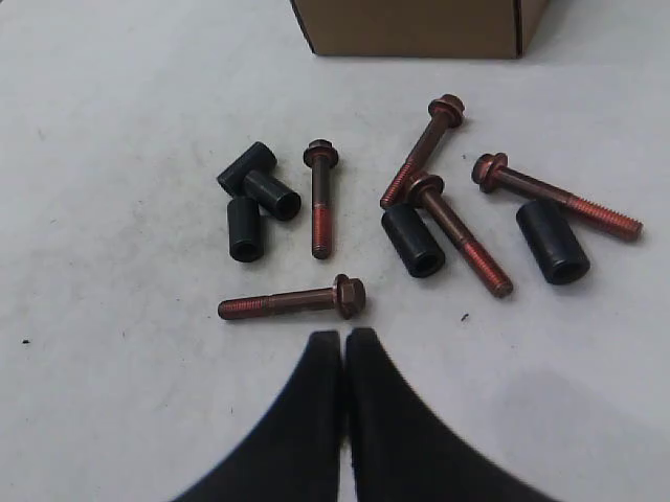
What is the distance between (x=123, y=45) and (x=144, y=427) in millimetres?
397

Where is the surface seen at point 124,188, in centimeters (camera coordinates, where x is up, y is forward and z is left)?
(2.7, 34.8, 14.5)

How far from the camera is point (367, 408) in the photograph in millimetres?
87

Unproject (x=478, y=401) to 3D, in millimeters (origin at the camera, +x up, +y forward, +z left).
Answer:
(-64, 193, -52)

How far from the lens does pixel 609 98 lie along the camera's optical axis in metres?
0.263

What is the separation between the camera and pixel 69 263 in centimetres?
31.6

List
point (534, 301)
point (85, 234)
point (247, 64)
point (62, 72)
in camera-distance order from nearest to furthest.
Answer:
point (534, 301), point (85, 234), point (247, 64), point (62, 72)

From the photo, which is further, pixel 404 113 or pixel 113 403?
pixel 404 113

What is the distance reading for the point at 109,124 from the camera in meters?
0.409

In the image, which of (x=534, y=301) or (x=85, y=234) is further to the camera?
(x=85, y=234)

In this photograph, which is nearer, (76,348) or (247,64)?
(76,348)

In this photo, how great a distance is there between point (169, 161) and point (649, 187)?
0.283m

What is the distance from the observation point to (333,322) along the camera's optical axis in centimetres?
23.3

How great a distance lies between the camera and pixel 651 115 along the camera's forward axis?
24.8cm

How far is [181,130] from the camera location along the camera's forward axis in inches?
14.66

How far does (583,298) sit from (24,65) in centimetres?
58.2

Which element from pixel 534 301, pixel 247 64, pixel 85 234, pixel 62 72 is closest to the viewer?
pixel 534 301

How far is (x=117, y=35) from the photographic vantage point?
51.9 centimetres

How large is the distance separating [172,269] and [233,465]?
0.739ft

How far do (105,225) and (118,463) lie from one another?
158 mm

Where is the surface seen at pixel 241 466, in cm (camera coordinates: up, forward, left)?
(-3.4, 7.4, 1.4)

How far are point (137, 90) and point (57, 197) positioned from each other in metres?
0.118

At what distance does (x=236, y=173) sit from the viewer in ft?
0.956
